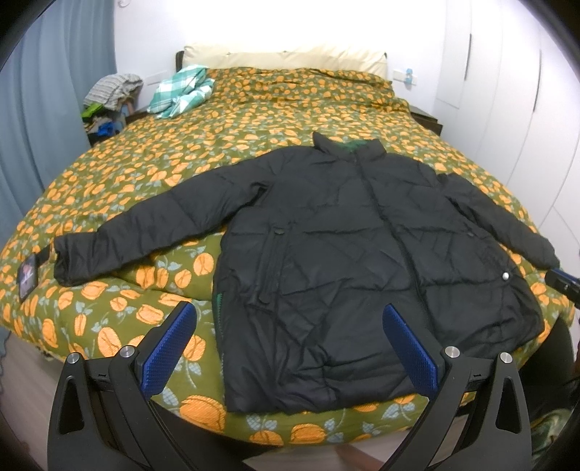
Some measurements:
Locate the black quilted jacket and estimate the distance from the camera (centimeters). (363,254), 29.5 centimetres
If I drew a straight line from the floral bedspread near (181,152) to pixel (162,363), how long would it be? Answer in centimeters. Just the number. 70.3
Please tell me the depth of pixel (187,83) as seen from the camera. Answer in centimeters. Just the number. 112.8
